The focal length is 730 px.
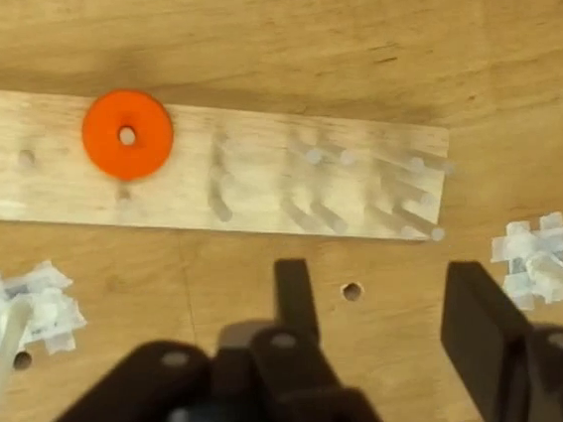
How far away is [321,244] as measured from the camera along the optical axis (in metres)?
0.351

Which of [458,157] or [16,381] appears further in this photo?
[458,157]

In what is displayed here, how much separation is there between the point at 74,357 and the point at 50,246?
5.4cm

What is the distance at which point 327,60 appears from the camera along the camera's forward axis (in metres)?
0.332

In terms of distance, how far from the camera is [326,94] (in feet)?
1.101

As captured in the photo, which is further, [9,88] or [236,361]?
[9,88]

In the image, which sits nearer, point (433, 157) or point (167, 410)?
point (167, 410)

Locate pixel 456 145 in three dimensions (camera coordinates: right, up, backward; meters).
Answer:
(0.084, 0.032, -0.357)

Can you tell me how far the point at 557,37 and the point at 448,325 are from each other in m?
0.235

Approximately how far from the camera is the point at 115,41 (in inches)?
12.13

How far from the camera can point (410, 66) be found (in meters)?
0.343

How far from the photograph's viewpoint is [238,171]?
321 millimetres

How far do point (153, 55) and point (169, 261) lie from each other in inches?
3.66

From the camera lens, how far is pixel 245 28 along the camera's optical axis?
0.320 metres

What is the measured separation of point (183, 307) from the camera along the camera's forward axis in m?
0.339

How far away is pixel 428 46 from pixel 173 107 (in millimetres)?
123

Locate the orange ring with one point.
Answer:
[104, 146]

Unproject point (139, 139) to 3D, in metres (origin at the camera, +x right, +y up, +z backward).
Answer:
(-0.056, 0.028, -0.287)
